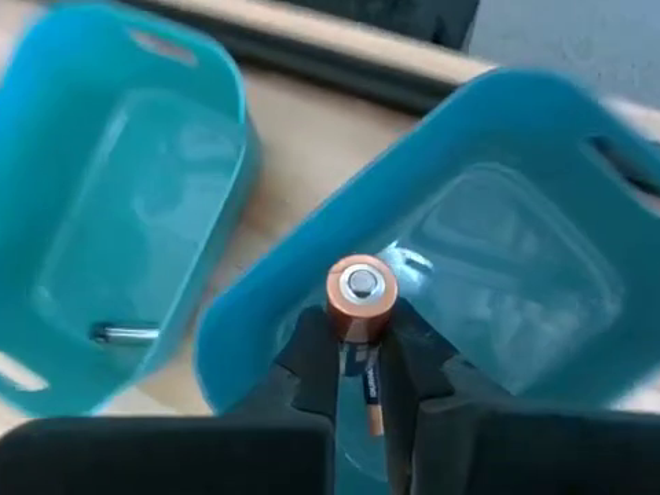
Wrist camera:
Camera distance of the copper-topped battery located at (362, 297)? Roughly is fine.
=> 8 cm.
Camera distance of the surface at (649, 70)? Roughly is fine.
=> 95 cm.
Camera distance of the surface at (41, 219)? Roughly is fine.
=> 29 cm.
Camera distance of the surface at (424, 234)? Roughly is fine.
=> 26 cm.
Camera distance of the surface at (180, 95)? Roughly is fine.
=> 29 cm.
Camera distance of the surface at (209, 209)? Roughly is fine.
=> 28 cm.
